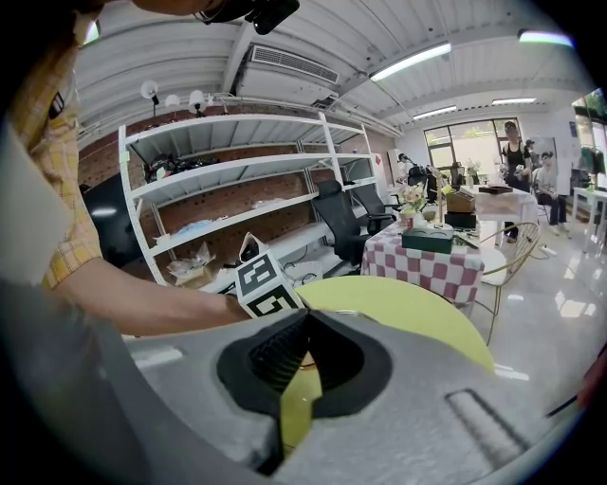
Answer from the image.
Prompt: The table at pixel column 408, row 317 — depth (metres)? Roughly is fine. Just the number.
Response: 0.26

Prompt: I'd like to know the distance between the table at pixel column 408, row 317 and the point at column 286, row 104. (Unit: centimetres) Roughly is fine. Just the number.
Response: 268

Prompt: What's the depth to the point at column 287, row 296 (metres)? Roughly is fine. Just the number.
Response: 0.18

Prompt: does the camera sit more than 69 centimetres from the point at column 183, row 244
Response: yep

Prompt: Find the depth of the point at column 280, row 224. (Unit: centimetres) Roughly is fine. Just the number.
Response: 201

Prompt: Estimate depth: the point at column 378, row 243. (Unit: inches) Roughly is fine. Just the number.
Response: 32

